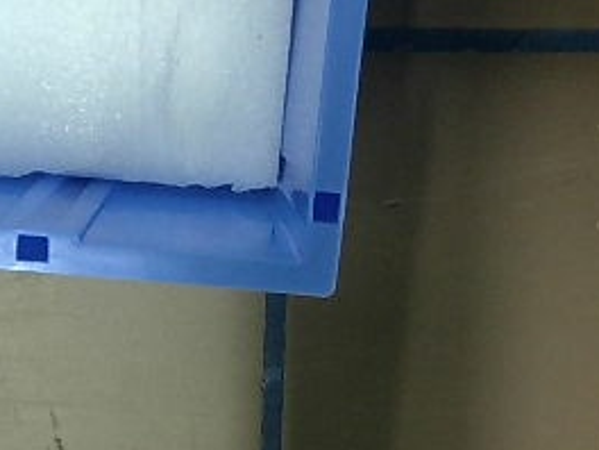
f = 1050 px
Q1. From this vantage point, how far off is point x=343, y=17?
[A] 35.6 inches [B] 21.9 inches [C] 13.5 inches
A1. [C]

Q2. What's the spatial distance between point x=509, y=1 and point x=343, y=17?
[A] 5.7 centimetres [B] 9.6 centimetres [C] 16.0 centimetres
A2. [C]

